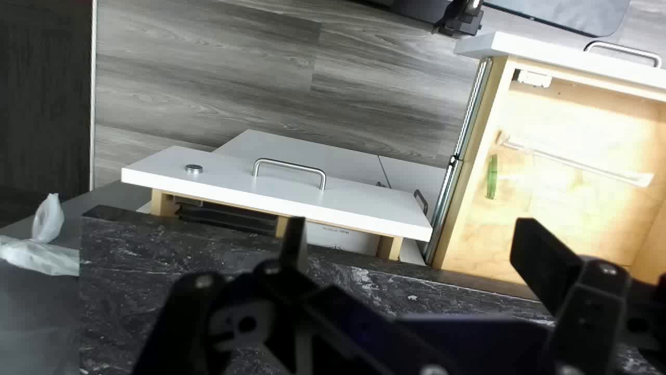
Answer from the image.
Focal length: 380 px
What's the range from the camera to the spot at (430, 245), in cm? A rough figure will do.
The spot at (430, 245) sits about 53 centimetres away.
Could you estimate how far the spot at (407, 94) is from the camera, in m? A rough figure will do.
It's 1.27 metres away.
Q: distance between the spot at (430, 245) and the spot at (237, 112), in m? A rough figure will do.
About 0.95 metres.
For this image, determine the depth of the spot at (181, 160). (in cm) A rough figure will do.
That's 54 centimetres.
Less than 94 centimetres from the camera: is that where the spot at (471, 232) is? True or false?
True
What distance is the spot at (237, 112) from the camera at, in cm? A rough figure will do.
Close to 129 centimetres.
